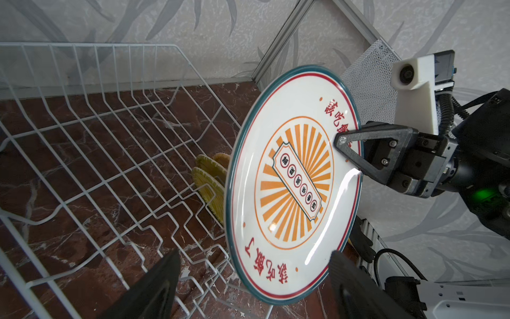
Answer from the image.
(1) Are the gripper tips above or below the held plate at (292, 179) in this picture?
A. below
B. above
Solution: A
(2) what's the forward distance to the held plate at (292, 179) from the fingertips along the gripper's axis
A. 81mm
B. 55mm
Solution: A
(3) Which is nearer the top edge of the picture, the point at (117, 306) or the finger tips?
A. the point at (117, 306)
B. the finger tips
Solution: B
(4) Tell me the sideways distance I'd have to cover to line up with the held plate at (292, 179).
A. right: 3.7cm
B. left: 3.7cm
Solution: A
